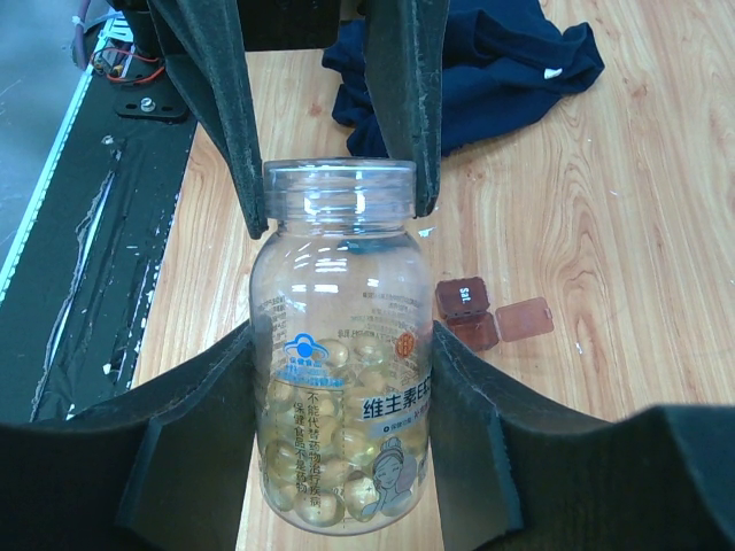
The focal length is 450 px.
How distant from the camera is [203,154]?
42.3cm

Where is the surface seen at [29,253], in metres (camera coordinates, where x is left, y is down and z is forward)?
(0.283, -0.017, 0.373)

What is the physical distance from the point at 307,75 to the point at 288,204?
0.41 meters

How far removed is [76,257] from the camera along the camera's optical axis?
0.37 meters

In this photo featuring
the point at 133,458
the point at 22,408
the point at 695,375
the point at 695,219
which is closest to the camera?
the point at 133,458

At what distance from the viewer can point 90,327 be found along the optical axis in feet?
1.15

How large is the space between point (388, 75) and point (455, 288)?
239mm

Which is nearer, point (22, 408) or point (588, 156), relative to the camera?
point (22, 408)

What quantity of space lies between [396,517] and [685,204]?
1.479 feet

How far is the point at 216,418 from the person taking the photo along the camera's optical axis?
0.319 ft

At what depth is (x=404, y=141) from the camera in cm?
12.7

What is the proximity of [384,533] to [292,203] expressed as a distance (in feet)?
0.91

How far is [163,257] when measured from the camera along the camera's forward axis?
379mm

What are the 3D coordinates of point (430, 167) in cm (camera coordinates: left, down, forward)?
(-1.8, -2.9, 12.1)

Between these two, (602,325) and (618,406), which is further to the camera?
(602,325)

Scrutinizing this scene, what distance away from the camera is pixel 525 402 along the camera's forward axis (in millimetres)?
80

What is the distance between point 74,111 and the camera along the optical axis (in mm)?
435

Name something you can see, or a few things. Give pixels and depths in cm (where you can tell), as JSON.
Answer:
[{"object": "dark blue crumpled cloth", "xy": [482, 59], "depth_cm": 40.8}, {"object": "clear round plastic bottle", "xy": [339, 346]}, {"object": "pale yellow softgel pills", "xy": [327, 471], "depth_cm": 10.6}]
